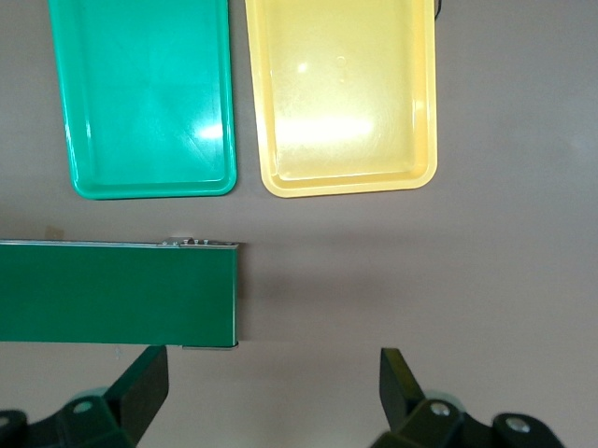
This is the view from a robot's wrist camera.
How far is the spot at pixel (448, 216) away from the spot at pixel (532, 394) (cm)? 35.4
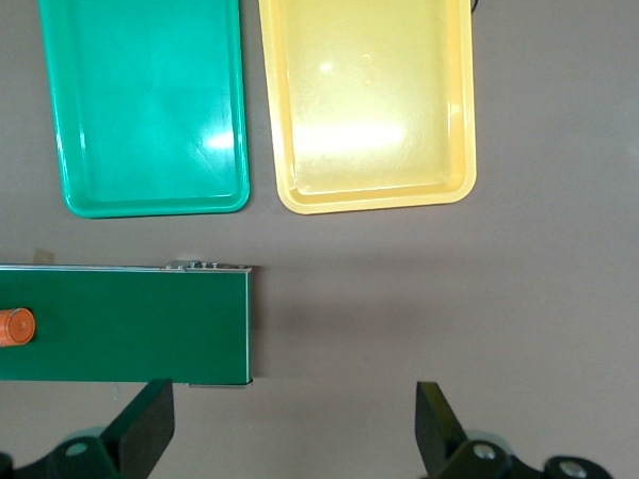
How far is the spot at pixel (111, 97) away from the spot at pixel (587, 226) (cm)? 68.5
